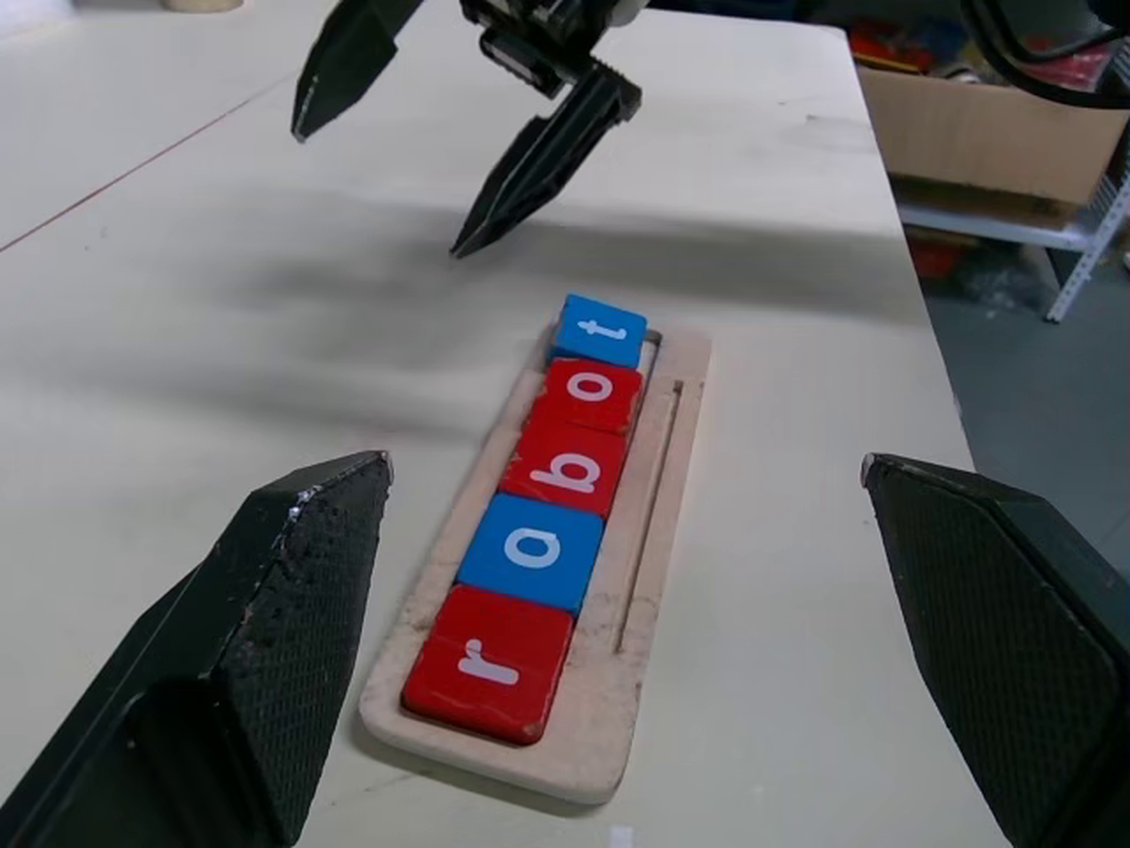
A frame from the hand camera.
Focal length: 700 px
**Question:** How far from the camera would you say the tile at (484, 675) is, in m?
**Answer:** 0.157 m

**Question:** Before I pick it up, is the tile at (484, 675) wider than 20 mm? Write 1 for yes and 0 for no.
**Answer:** 1

